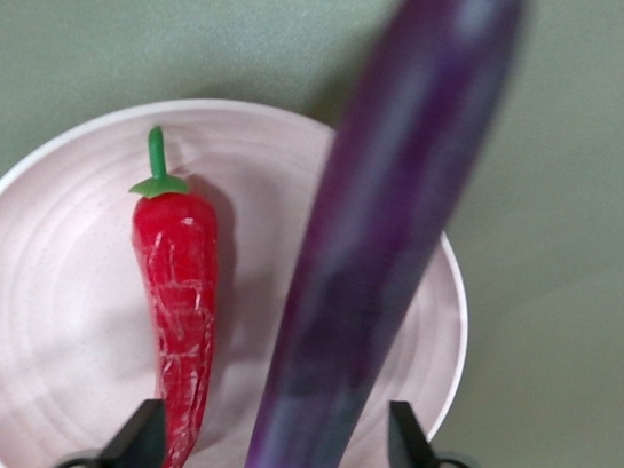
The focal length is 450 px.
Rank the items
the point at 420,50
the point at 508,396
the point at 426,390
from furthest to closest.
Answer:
the point at 508,396, the point at 426,390, the point at 420,50

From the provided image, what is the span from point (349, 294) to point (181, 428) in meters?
0.089

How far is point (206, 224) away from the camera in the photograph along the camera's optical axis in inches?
6.04

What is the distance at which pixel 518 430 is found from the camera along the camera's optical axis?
8.94 inches

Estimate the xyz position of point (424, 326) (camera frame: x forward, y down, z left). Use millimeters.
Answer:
(185, 39, -47)

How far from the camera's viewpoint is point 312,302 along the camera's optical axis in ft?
0.463

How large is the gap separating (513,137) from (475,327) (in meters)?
0.086

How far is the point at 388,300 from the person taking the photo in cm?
14.5

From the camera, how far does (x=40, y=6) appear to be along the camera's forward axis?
0.148 metres

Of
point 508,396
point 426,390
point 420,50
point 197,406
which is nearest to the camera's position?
point 420,50

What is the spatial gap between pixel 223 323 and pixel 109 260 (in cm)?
5.3

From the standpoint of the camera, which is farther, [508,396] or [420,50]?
[508,396]

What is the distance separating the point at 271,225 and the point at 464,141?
3.07 inches

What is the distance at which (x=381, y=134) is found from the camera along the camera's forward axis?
145 mm

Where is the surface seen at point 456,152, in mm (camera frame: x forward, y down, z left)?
(154, -28, -49)

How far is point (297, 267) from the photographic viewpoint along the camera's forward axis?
156 mm

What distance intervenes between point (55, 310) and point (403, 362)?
0.146 meters

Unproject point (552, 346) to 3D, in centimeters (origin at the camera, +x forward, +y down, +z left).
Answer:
(21.4, 5.5, -11.7)

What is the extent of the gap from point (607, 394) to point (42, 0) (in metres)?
0.301

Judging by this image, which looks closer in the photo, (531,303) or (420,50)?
(420,50)

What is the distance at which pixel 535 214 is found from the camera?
19.3 centimetres

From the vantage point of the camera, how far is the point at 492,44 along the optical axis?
0.154 metres
